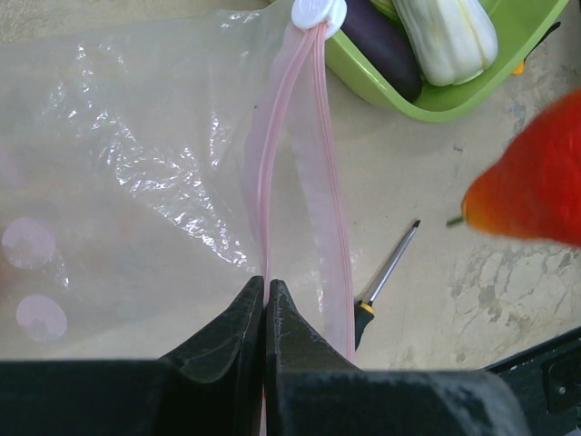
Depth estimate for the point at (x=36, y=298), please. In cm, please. 28.3 cm
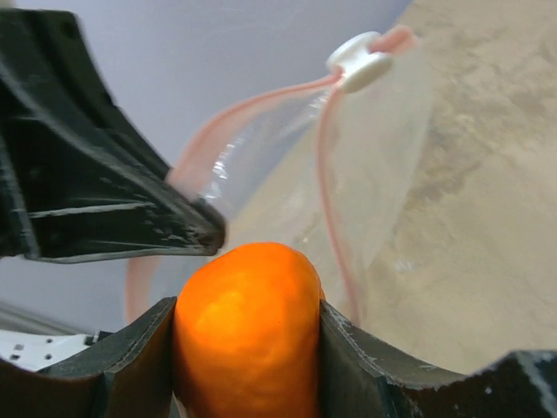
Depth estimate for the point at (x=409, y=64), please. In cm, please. 48.0 cm
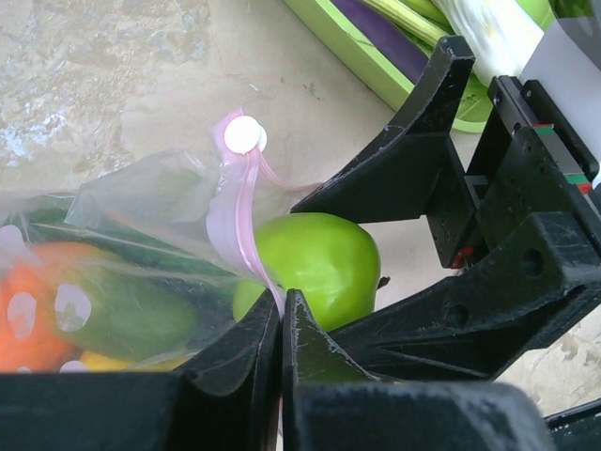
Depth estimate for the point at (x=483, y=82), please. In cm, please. 35.6 cm
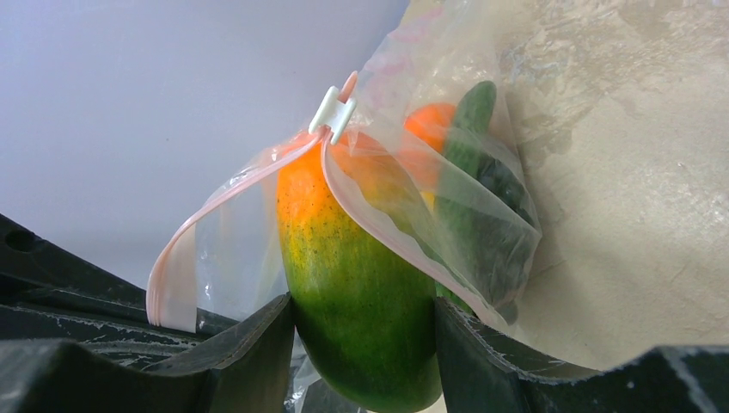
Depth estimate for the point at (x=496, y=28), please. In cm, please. 33.6 cm
